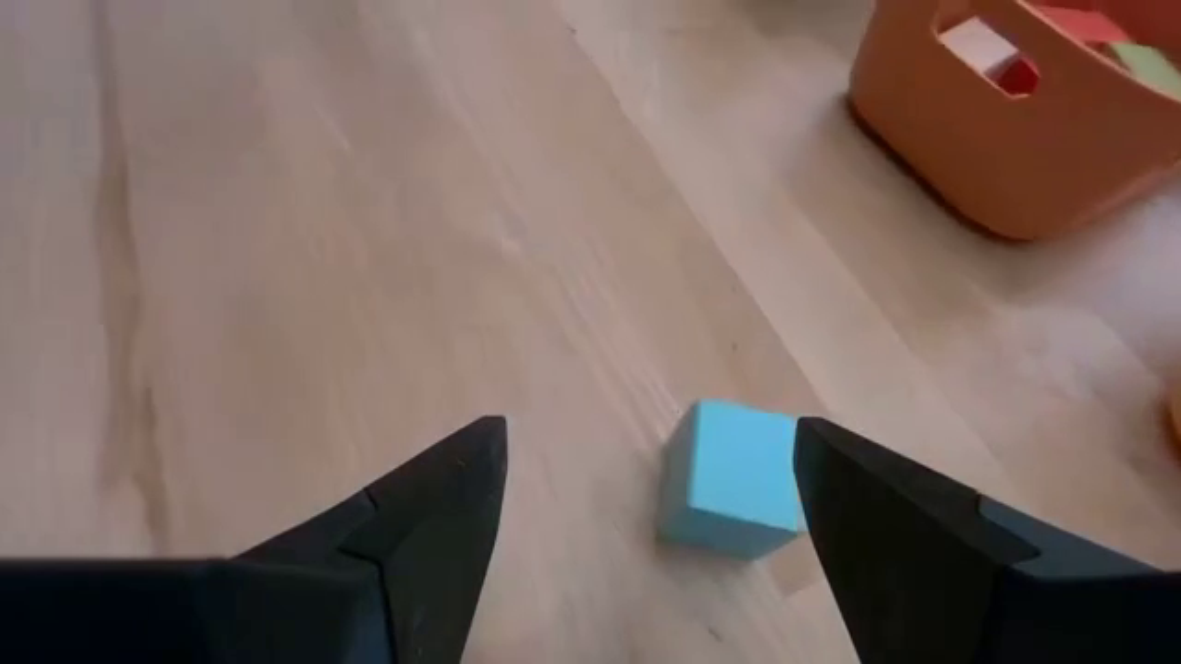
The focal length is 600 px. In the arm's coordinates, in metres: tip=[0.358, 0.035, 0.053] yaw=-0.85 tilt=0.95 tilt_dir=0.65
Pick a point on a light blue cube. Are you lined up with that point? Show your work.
Light blue cube: pixel (735, 476)
Where the gripper would land if lowered straight down: (608, 533)
Gap right in the picture ≈ 0.028 m
Gap up in the picture ≈ 0.007 m
Picture right, in the arm's axes = (cos(yaw), sin(yaw)) = (cos(-0.85), sin(-0.85)) = (0.660, -0.751)
Picture up, in the arm's axes = (-sin(yaw), cos(yaw)) = (0.751, 0.660)
Move = gap right · picture right + gap up · picture up = 0.028 · (0.660, -0.751) + 0.007 · (0.751, 0.660) = (0.024, -0.016) m
New position = tip + move = (0.358, 0.035) + (0.024, -0.016) = (0.382, 0.019) m
Distance to move = √(0.024² + (-0.016)²) = 0.029 m
Lined up (within 0.02 m)? 0.029 ≥ 0.02, so no
